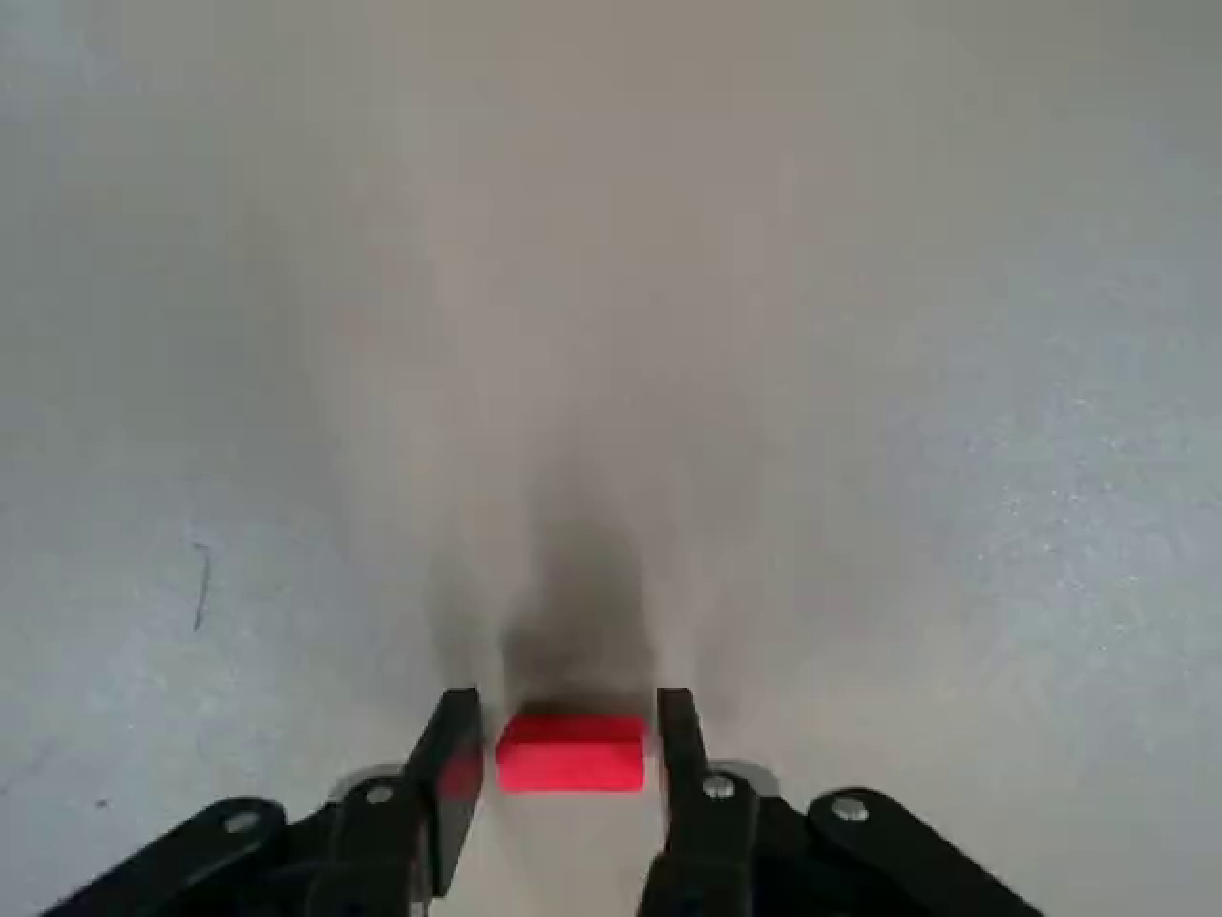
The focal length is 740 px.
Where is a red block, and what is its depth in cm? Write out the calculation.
Location: (548, 753)
Opposite edges: (497, 753), (642, 753)
Span in the image = 642 − 497 = 145 px
Actual span ≈ 3.1 cm
Distance = focal length × actual span ÷ span in the image = 740 × 3.1 ÷ 145 = 15.8 cm
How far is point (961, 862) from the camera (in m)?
0.090
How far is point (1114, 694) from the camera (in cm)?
16.2
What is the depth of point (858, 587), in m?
0.162
